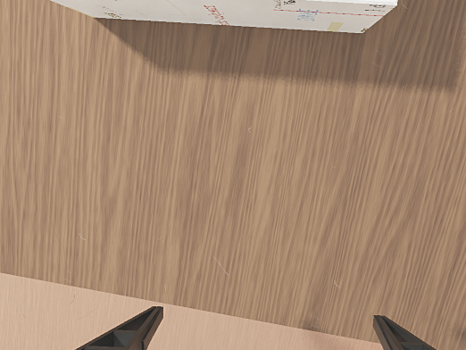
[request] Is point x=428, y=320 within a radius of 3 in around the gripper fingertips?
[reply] nope
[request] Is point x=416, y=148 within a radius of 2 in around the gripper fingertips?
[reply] nope
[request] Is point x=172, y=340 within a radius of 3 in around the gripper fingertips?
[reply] nope
